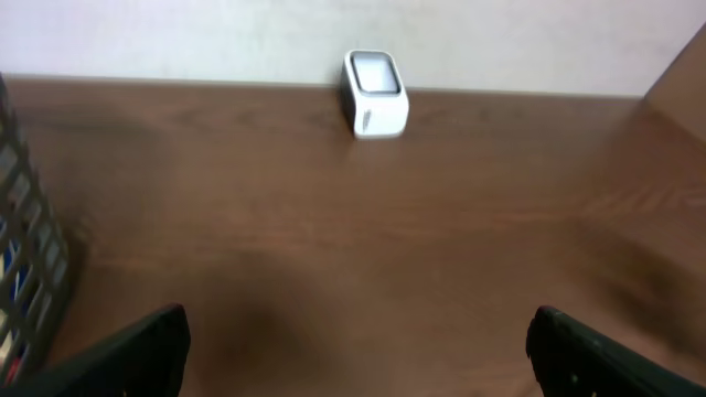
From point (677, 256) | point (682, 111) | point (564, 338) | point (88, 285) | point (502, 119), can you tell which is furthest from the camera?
point (682, 111)

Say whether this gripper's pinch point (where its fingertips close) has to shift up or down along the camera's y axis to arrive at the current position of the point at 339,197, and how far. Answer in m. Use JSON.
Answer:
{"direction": "up", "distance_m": 0.035}

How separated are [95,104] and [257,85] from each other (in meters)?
0.235

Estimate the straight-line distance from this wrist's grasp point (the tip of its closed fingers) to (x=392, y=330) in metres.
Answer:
0.282

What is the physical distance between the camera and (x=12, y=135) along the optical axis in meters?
0.215

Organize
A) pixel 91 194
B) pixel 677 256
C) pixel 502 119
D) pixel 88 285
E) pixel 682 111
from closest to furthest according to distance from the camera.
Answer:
pixel 88 285
pixel 91 194
pixel 677 256
pixel 502 119
pixel 682 111

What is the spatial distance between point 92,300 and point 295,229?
0.202 metres

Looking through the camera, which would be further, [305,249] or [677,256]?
[677,256]

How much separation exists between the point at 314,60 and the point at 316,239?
1.135 ft

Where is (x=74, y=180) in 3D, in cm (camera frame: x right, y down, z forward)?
(-32.3, -2.2, 40.7)

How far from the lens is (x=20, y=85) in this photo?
0.496 m

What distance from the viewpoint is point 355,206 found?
46.1 centimetres

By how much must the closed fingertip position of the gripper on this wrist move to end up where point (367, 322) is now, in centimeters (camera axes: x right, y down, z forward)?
(1.3, 9.0, 26.3)

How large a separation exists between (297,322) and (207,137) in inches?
11.64

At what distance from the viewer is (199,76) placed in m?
0.581

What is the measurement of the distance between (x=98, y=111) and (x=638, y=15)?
3.235 ft

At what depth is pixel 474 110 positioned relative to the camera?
68.8cm

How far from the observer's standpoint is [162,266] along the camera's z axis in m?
0.358

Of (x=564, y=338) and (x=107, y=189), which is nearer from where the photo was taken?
(x=564, y=338)

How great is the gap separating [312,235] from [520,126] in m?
0.485

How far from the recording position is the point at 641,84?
0.866 metres

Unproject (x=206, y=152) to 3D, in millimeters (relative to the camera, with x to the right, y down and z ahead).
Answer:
(-199, -62, 477)

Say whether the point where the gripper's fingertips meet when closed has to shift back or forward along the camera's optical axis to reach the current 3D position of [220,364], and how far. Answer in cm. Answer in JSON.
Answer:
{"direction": "forward", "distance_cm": 21.2}

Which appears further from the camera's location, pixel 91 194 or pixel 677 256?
pixel 677 256

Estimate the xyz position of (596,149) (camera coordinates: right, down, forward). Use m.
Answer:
(0.458, -0.095, 0.676)

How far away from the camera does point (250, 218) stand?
417 mm

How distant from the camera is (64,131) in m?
0.454
